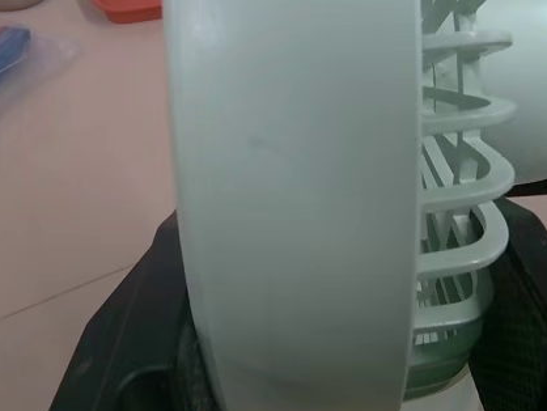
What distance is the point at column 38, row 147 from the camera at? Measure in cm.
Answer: 34.7
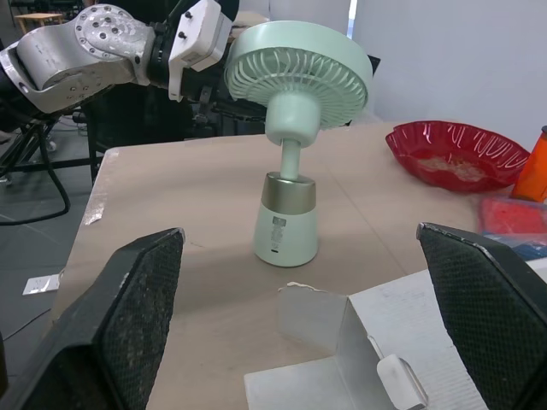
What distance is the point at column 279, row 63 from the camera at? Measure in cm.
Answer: 28.9
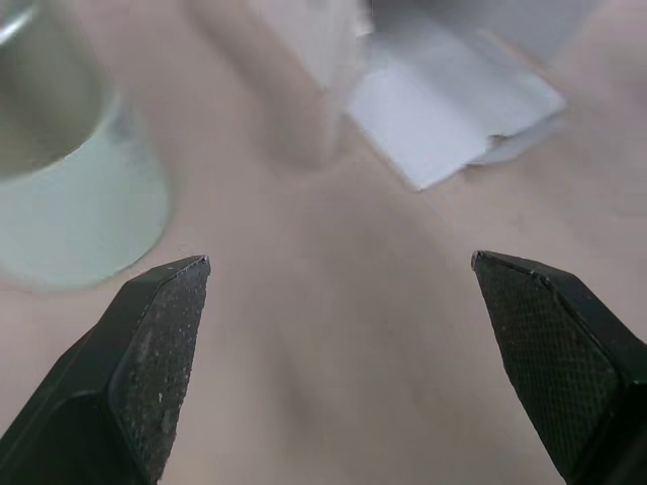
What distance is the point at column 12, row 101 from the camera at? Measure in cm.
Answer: 10.4
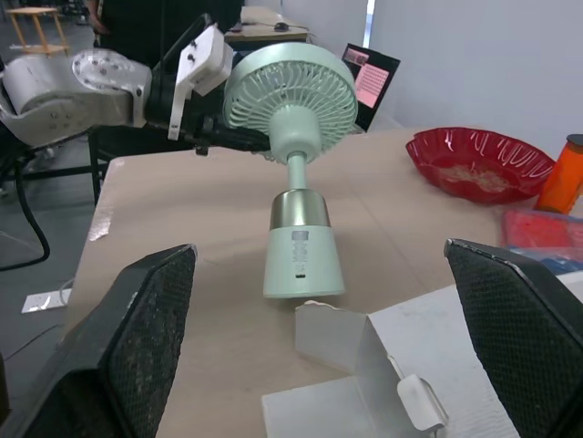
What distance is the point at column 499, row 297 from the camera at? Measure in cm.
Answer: 7.5
